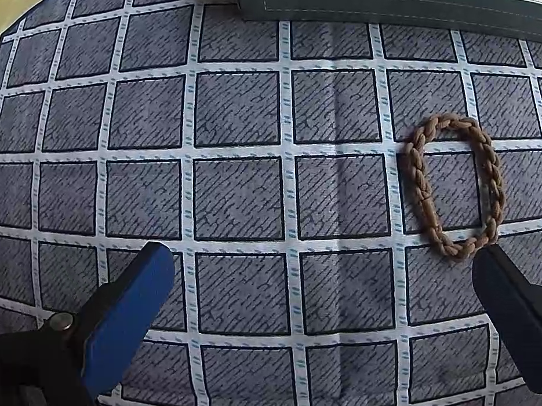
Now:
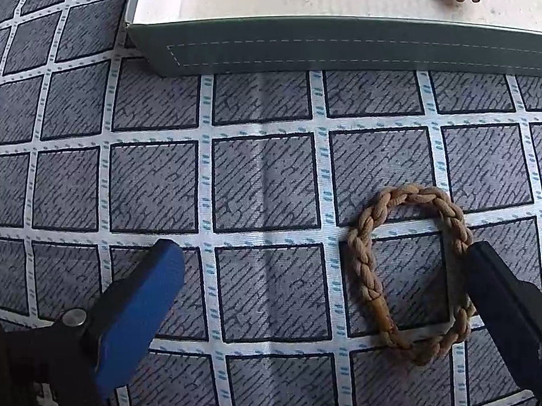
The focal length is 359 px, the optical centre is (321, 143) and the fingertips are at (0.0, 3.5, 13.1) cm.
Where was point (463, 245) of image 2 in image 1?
[492, 166]
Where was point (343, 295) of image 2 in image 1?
[400, 197]
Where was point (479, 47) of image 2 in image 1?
[499, 12]
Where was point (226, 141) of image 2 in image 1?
[303, 72]
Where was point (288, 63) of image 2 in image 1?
[355, 14]
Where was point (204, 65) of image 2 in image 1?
[286, 11]
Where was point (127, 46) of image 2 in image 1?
out of view
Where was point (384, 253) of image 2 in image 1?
[430, 165]
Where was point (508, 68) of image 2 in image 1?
[521, 33]
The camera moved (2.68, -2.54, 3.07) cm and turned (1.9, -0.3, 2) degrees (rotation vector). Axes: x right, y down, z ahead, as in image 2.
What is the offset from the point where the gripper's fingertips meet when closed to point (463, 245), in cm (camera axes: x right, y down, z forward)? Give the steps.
Match in image 1: (492, 166)
Lens distortion: too large to triangulate
Estimated depth ≈ 11.7 cm
Right of the camera ≈ 5.1 cm
Down from the camera ≈ 3.7 cm
Offset = (right, down, depth) - fingertips = (5.1, 3.7, 11.7) - (0.0, 3.5, 13.1) = (5.1, 0.2, -1.4) cm
Between the fingers? no
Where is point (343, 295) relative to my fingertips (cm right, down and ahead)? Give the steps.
Match in image 1: (400, 197)
Lens distortion: too large to triangulate
Estimated depth ≈ 11.4 cm
Right of the camera ≈ 0.7 cm
Down from the camera ≈ 5.2 cm
Offset = (right, down, depth) - fingertips = (0.7, 5.2, 11.4) - (0.0, 3.5, 13.1) = (0.7, 1.7, -1.7) cm
Between the fingers? maybe
